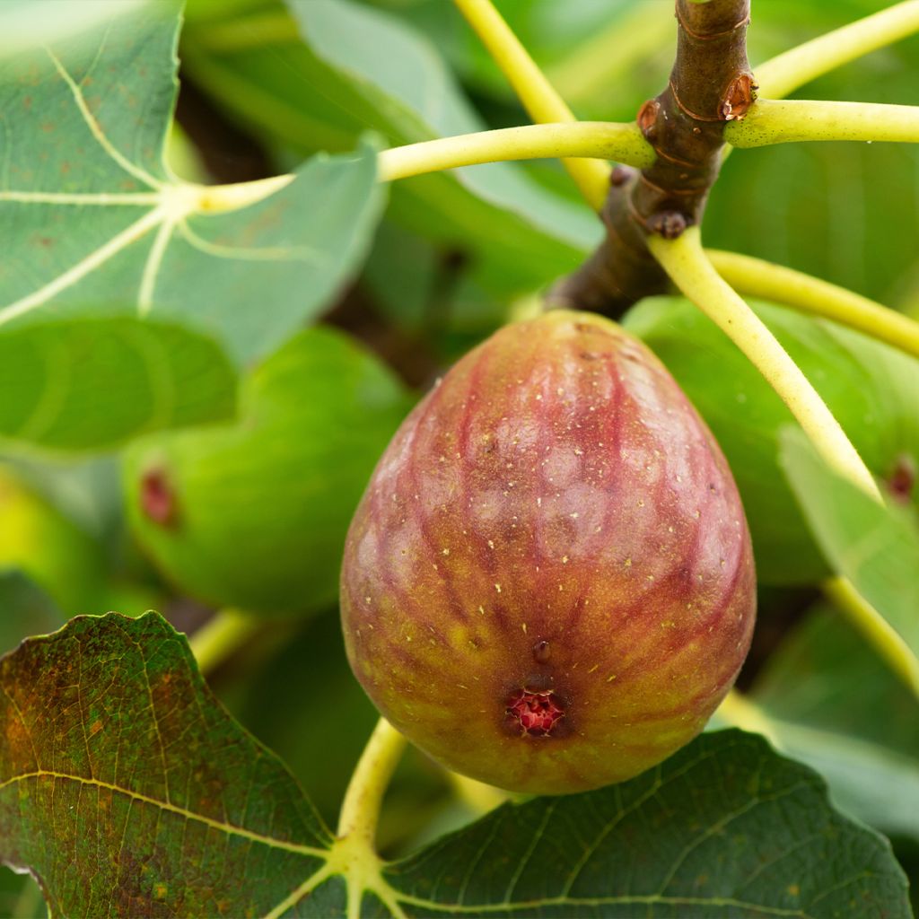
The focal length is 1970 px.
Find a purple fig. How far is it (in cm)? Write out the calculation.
Position in the image: (550, 565)
Opposite edges: (529, 790), (576, 315)
Size in pixels = √((576 − 529)² + (790 − 315)²) = 477 px
Actual size ≈ 5.2 cm
Distance from the camera = focal length × actual size ÷ size in pixels = 1970 × 5.2 ÷ 477 = 21.5 cm
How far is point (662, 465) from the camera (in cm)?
21.7
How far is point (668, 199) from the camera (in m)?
0.236
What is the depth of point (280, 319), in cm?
22.2
